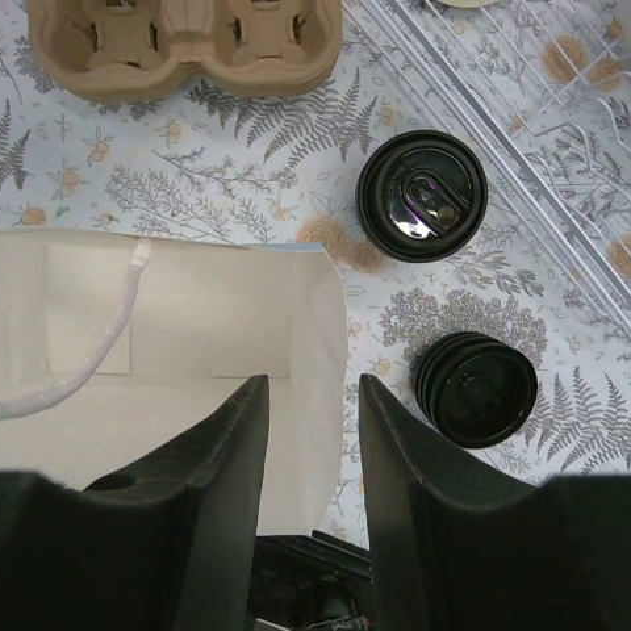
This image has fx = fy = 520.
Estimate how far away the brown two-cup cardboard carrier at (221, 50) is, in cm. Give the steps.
Physical size ≈ 21.1 cm
Opposite edges: (34, 50), (338, 50)
Apparent size = 338 − 34 = 304 px
Depth = focal length × physical size ÷ apparent size = 520 × 21.1 ÷ 304 = 36.1 cm
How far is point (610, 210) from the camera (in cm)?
46.0
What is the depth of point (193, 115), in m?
0.43
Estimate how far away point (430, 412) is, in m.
0.41
